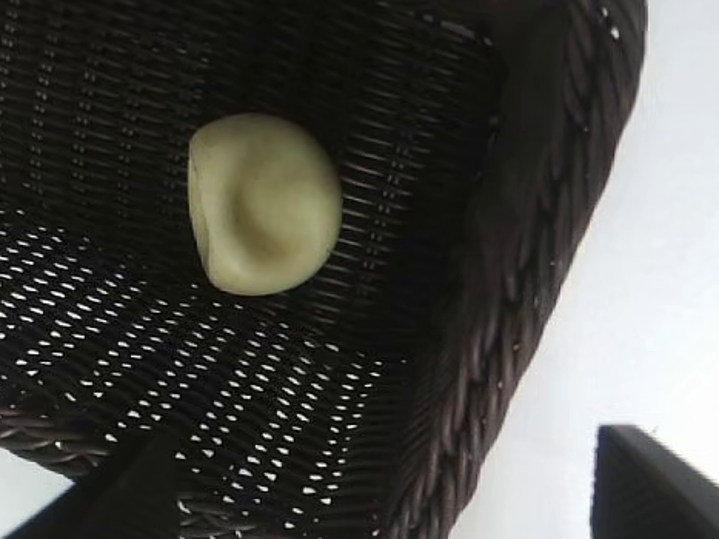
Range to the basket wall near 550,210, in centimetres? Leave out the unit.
17.9

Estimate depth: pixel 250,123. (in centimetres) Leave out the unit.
27.0

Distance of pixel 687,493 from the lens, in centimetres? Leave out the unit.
9.4

